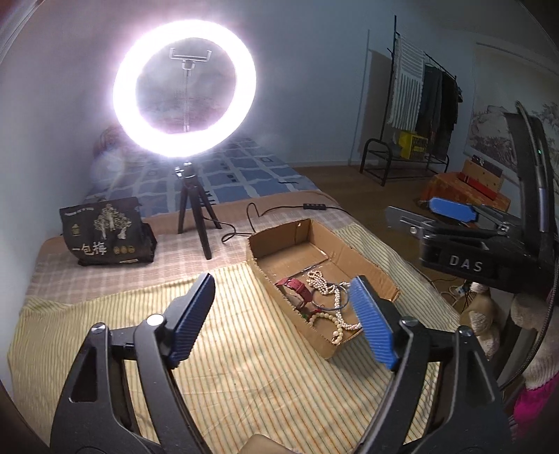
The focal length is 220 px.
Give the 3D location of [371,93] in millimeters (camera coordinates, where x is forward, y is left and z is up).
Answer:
(1817, -955, 1329)

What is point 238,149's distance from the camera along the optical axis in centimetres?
125.8

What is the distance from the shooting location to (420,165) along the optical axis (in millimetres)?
2490

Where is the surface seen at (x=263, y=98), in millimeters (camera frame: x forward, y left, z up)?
(1519, 134, 969)

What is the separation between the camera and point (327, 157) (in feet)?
6.792

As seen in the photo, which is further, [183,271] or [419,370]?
[183,271]

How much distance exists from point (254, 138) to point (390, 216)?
168.3 centimetres

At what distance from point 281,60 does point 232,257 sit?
1645mm

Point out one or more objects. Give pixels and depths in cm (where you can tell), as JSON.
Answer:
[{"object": "red watch", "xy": [297, 288], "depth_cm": 31.6}, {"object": "long pearl necklace", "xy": [323, 285]}, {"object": "open cardboard box", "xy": [278, 293], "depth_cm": 31.1}]

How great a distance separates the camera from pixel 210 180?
838 mm

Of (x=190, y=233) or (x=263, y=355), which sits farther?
(x=190, y=233)

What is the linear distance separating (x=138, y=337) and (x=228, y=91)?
0.400 metres

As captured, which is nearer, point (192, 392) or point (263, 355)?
point (192, 392)

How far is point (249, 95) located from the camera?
0.356m

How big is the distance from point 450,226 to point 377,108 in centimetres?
240.1

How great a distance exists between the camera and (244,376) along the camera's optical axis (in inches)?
9.41

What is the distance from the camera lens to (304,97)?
1.638m

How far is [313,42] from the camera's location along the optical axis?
1.350m
